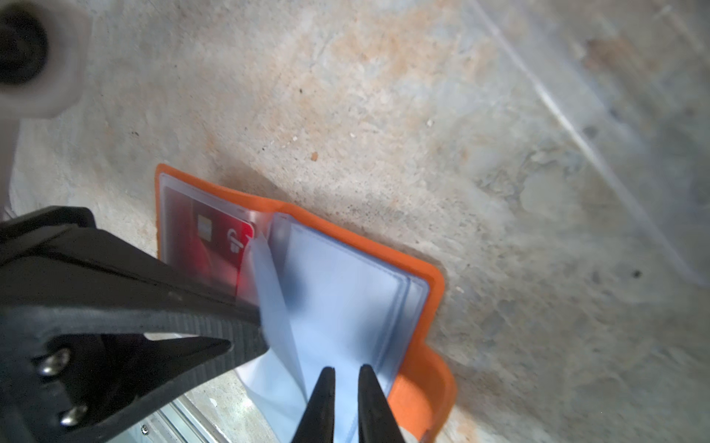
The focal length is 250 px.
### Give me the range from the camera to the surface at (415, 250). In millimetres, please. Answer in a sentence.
That's 93 mm.

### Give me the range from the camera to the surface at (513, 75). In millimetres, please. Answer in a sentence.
Its depth is about 69 mm.

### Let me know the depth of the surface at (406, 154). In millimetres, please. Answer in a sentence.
Its depth is about 87 mm.

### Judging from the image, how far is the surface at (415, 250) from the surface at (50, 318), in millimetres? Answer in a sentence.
My estimate is 110 mm.

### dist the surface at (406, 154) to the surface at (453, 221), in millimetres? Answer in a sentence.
They're about 27 mm apart.

